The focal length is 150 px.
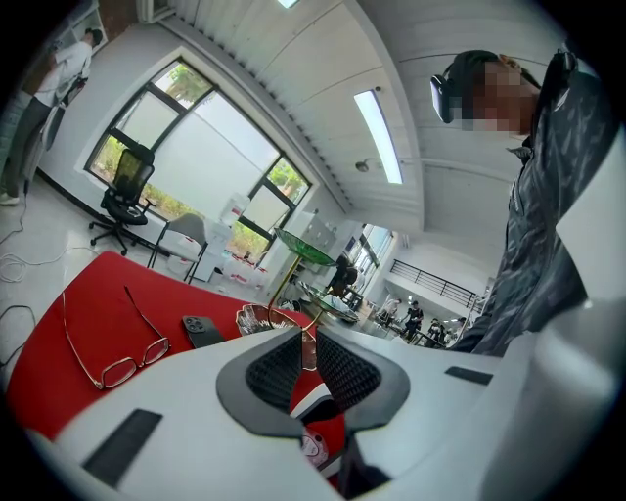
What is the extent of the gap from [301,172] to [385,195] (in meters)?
1.824

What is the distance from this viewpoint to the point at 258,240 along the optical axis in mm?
2967

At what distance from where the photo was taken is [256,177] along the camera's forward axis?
2.514 metres

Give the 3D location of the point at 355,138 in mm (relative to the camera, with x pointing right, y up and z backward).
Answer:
(660, 1723, -1869)

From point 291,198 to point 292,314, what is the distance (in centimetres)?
286.5

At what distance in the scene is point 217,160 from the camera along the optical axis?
1988 mm

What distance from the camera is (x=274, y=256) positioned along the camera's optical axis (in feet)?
9.251

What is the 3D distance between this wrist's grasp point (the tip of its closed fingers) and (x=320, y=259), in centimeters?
20.7

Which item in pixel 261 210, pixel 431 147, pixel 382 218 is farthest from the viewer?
pixel 382 218

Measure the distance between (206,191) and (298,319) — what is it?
2.568 m

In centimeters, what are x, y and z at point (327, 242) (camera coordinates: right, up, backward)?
(32.6, 21.1, -313.2)

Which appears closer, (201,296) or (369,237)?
(201,296)

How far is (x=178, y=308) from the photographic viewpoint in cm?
25.6

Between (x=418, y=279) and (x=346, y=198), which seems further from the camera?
(x=418, y=279)

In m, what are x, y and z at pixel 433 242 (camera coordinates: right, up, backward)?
(2.396, 0.195, -2.426)

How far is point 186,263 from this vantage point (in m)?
1.640

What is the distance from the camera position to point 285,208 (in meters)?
3.123

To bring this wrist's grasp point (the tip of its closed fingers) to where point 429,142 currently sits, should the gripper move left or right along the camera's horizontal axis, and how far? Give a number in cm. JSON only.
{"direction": "right", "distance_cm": 138.2}

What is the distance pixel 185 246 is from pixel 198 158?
57.66 inches

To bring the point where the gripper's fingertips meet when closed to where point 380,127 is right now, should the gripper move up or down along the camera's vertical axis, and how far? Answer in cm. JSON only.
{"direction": "up", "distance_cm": 132.0}

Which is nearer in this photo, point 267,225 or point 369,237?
point 267,225

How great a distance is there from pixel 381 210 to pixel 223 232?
10.624 ft

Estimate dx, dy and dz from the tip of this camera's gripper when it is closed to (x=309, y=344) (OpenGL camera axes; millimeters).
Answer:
(-15, -223, -288)

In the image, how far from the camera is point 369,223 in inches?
131.57

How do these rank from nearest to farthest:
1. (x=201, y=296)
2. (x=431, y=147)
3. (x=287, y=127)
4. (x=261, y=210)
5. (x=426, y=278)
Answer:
(x=201, y=296) < (x=431, y=147) < (x=287, y=127) < (x=261, y=210) < (x=426, y=278)

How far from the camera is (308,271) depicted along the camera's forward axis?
9.887 ft

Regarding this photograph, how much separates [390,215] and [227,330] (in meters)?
3.511
